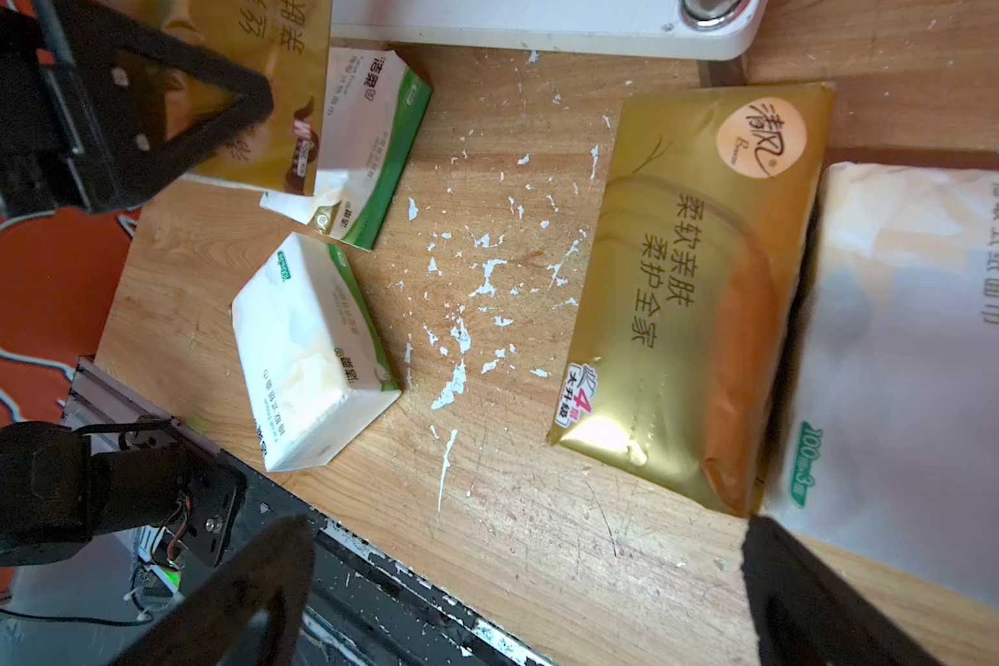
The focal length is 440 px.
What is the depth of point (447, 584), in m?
0.273
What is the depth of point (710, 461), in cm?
15.4
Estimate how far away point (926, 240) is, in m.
0.153
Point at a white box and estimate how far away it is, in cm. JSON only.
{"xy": [322, 384], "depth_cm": 28.1}
